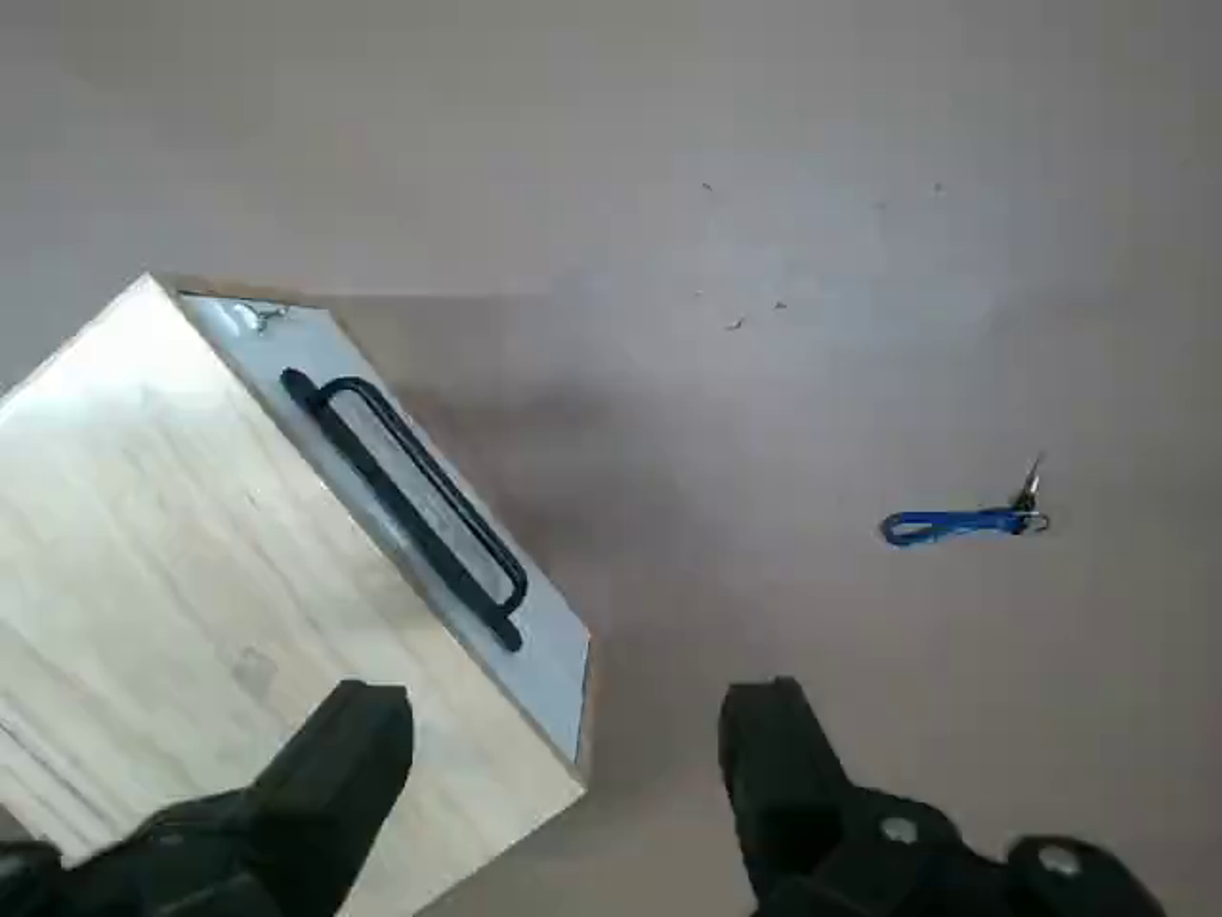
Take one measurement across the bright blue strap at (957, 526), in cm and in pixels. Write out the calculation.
Physical span ≈ 11.2 cm
Edges: (881, 530), (1024, 523)
Span in the image = √((1024 - 881)² + (530 - 523)²) = 143 px
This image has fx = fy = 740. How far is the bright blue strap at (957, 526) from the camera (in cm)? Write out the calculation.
Depth = focal length · physical span / span in the image = 740 · 11.2 / 143 = 58.0 cm
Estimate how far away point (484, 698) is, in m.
0.388
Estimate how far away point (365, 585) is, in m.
0.380
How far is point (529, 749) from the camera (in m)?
0.393
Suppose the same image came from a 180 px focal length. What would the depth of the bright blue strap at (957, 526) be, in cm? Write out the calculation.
Depth = focal length · physical span / span in the image = 180 · 11.2 / 143 = 14.1 cm
